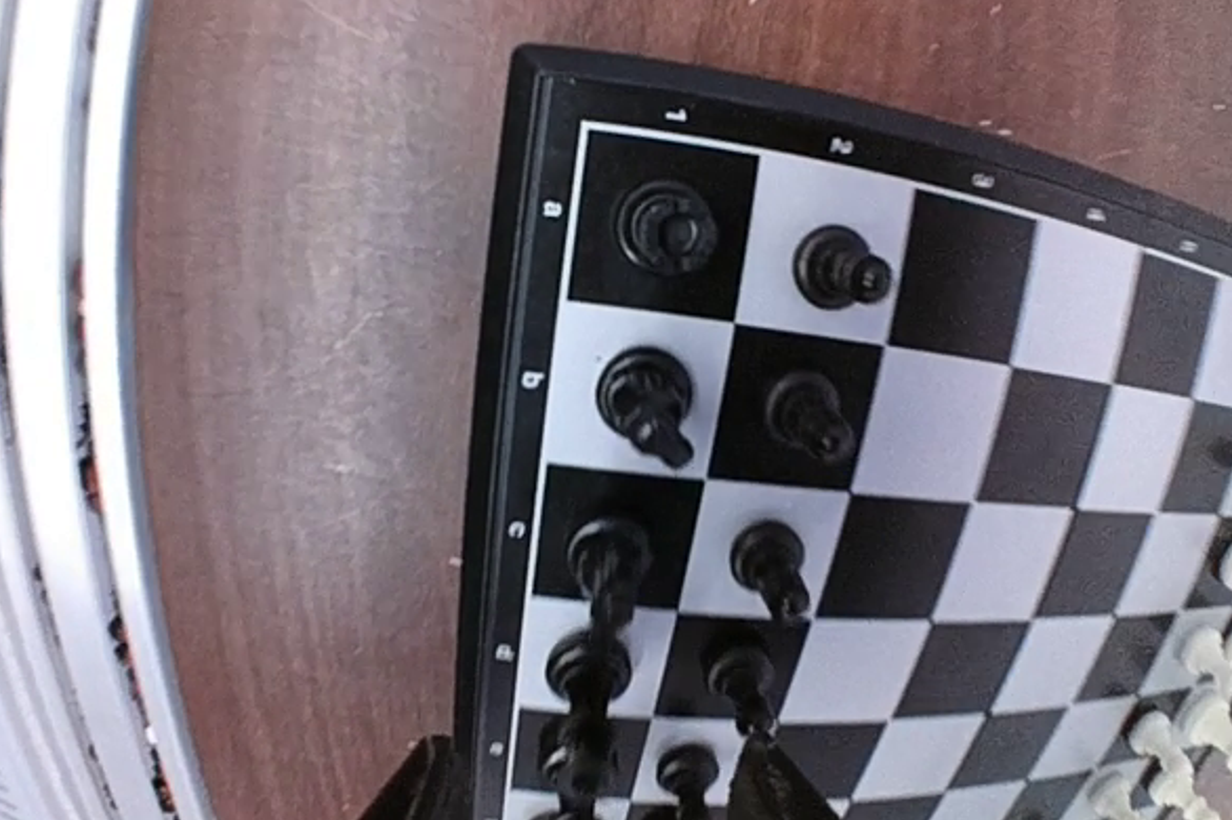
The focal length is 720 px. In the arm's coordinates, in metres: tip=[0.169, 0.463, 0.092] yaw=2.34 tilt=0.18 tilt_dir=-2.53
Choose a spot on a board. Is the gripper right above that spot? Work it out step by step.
Board: pixel (1024, 522)
Going straight down, the gripper lands at: (588, 600)
Error right in the image ≈ 0.103 m
Error up in the image ≈ 0.007 m
Image right, in the arm's axes = (cos(yaw), sin(yaw)) = (cos(2.34), sin(2.34)) = (-0.696, 0.718)
Image up, in the arm's axes = (-sin(yaw), cos(yaw)) = (-0.718, -0.696)
Move = error right × image right + error up × image up = 0.103 × (-0.696, 0.718) + 0.007 × (-0.718, -0.696) = (-0.077, 0.069) m
New position = tip + move = (0.169, 0.463) + (-0.077, 0.069) = (0.092, 0.532) m
Length of the move = √((-0.077)² + 0.069²) = 0.103 m
Lined up (within 0.02 m)? 0.103 ≥ 0.02, so no
